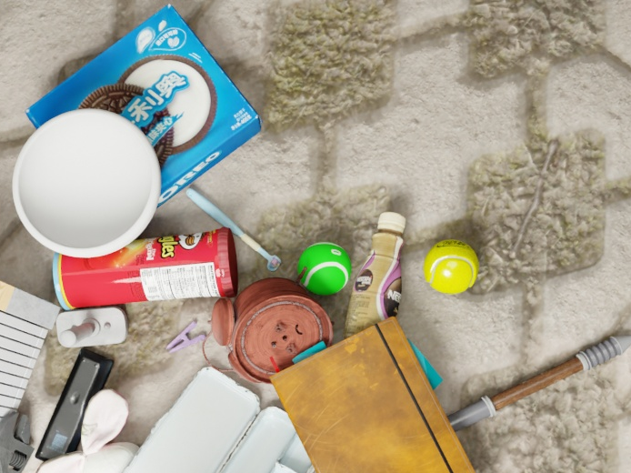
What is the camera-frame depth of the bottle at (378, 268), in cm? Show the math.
Edges: (391, 211), (370, 326)
Physical size parallel to the image plane ≈ 14.2 cm
Apparent size = √((391 - 370)² + (326 - 211)²) = 117 px
Focal length ≈ 830 px
Distance = focal length × physical size / apparent size = 830 × 14.2 / 117 = 100.7 cm
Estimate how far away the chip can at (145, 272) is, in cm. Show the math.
Edges: (52, 275), (237, 261)
Physical size parallel to the image plane ≈ 22.8 cm
Apparent size = √((237 - 52)² + (275 - 261)²) = 186 px
Distance = focal length × physical size / apparent size = 830 × 22.8 / 186 = 101.7 cm
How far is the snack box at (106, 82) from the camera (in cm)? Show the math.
Edges: (34, 127), (181, 16)
Physical size parallel to the image plane ≈ 23.6 cm
Apparent size = √((181 - 34)² + (127 - 16)²) = 184 px
Distance = focal length × physical size / apparent size = 830 × 23.6 / 184 = 106.5 cm
